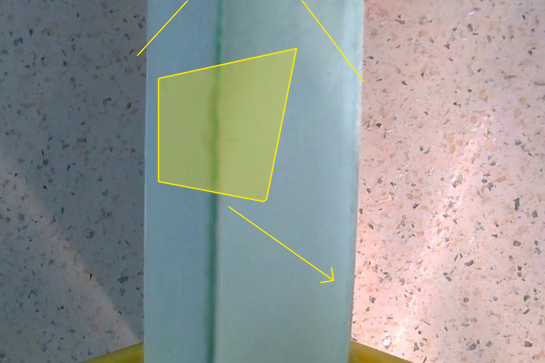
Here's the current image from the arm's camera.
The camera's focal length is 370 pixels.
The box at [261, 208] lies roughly 0.047 metres from the fingertips.
